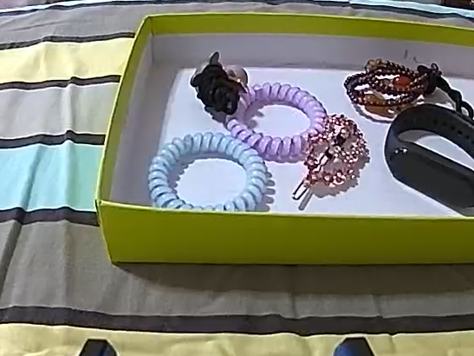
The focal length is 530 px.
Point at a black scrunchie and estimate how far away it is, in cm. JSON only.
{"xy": [218, 88], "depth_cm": 25.7}
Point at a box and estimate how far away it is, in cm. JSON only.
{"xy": [377, 221], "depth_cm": 18.7}
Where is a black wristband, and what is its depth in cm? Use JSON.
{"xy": [415, 167], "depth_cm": 22.8}
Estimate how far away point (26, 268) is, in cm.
20.8
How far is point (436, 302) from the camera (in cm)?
19.9
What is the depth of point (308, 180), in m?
0.238
